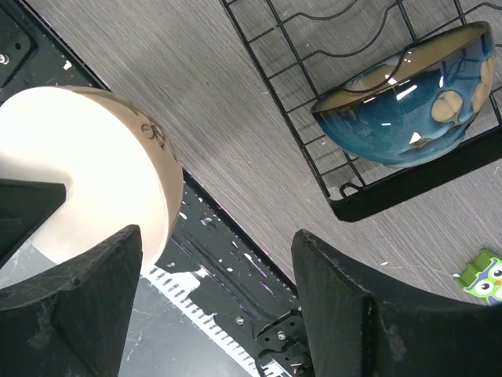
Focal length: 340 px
axial distance tip to the dish rack at column 289, row 31 (cm): 23.1
fingertip-to-blue bowl at column 398, row 123 lateral offset (cm; count right as positive): 11.3
the blue bowl at column 398, row 123 distance along gripper axis (cm): 8.5
sideways offset of the dish rack at column 289, row 31 from fingertips (cm; count right as positive): 6.6
